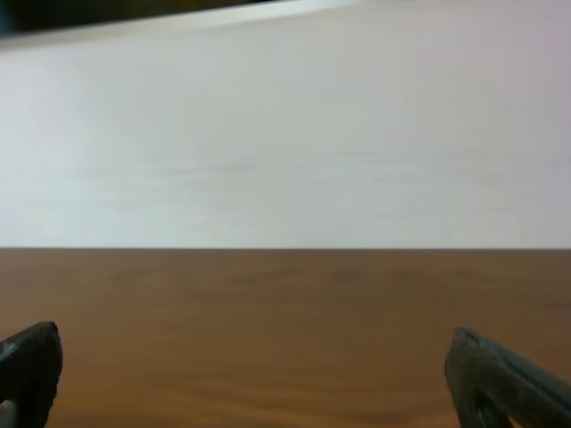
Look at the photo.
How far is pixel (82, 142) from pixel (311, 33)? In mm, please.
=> 405
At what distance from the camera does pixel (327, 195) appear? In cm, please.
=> 61.2
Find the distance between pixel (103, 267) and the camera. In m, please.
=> 0.621
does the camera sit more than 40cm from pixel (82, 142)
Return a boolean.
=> True
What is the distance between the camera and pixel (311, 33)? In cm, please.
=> 54.0
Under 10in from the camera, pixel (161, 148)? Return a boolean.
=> False
